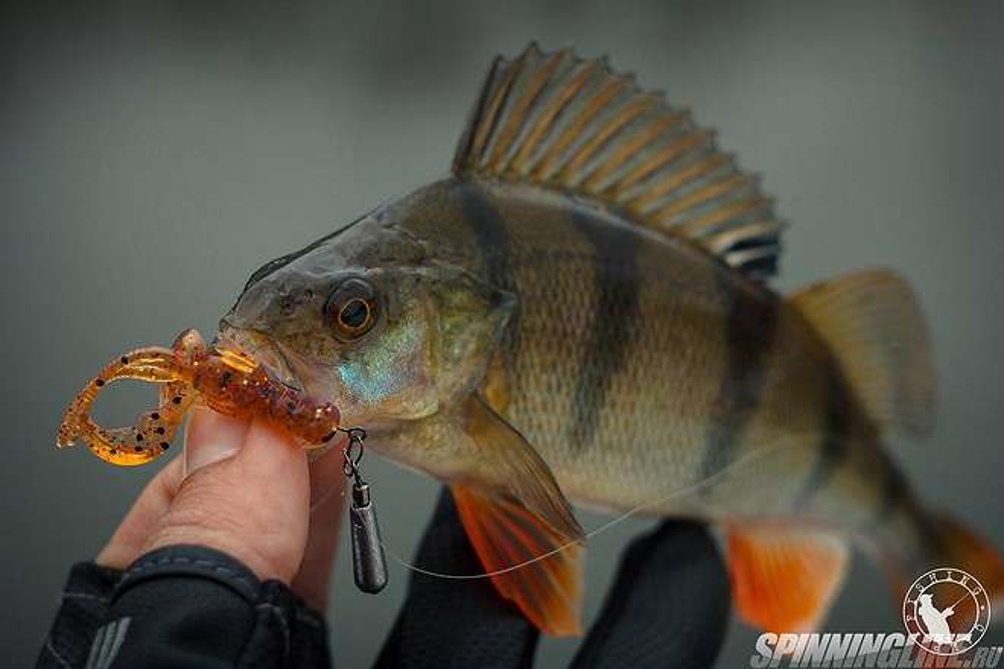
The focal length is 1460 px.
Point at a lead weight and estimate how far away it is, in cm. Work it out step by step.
Location: (365, 542)
Edges: (358, 482), (373, 593)
Apparent size = sqrt((373 - 358)^2 + (593 - 482)^2) = 112 px
Physical size ≈ 2.0 cm
Distance = focal length * physical size / apparent size = 1460 * 2.0 / 112 = 26.1 cm
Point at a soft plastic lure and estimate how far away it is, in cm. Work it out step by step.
Location: (181, 391)
Edges: (63, 415), (333, 406)
Apparent size = sqrt((333 - 63)^2 + (415 - 406)^2) = 270 px
Physical size ≈ 4.7 cm
Distance = focal length * physical size / apparent size = 1460 * 4.7 / 270 = 25.4 cm
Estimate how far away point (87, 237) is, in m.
0.367
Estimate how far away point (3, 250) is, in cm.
37.5
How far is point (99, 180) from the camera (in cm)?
38.7
